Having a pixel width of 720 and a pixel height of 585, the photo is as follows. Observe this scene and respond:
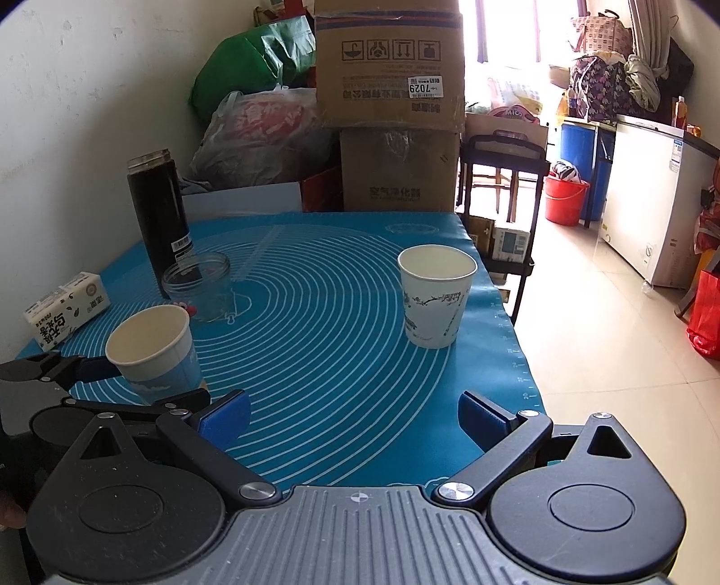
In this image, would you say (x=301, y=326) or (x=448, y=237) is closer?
(x=301, y=326)

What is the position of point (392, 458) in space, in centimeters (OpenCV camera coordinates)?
(2.0, 9.6, 21.2)

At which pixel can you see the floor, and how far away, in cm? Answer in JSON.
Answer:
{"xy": [607, 342], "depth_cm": 95.9}

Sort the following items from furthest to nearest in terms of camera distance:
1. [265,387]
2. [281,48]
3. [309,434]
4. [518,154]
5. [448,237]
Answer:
[281,48] > [518,154] > [448,237] > [265,387] > [309,434]

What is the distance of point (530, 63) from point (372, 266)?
299.1 cm

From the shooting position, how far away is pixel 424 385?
0.875 feet

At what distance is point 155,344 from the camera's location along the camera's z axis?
0.20m

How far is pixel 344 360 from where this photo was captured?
29.6cm

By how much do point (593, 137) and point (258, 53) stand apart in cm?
204.6

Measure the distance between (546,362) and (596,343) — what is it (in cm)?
25.7

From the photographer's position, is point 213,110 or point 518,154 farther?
point 213,110

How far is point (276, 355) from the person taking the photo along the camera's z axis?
1.003 feet

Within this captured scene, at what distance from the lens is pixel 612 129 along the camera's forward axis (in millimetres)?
1360

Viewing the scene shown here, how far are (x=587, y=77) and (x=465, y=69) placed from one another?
180.5 cm

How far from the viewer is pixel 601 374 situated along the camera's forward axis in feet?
2.79

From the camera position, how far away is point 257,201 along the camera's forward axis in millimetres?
642

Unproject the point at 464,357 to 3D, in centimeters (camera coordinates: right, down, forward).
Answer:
(9.1, 3.8, 29.0)

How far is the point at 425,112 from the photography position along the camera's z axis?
1.604 feet
